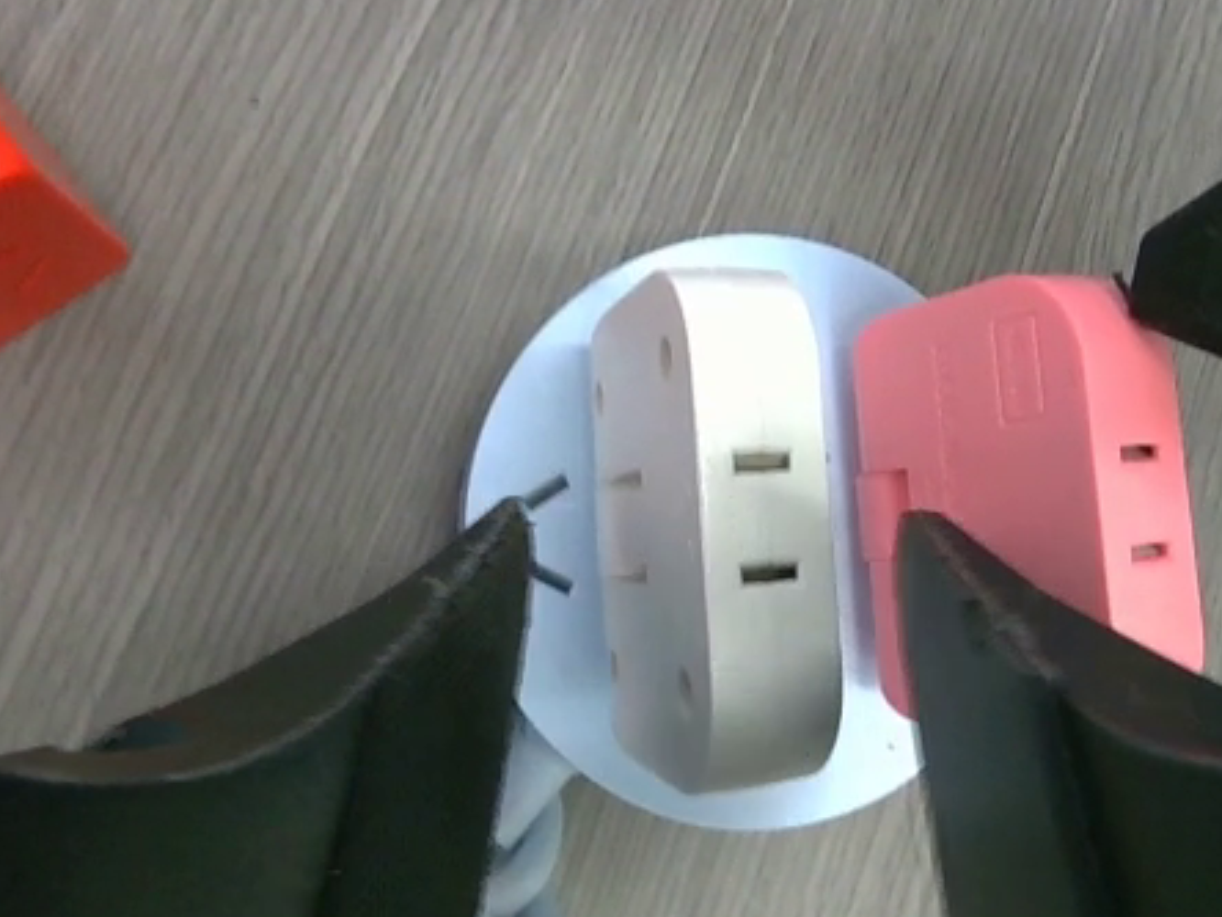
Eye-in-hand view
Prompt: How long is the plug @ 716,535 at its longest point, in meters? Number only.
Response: 0.062

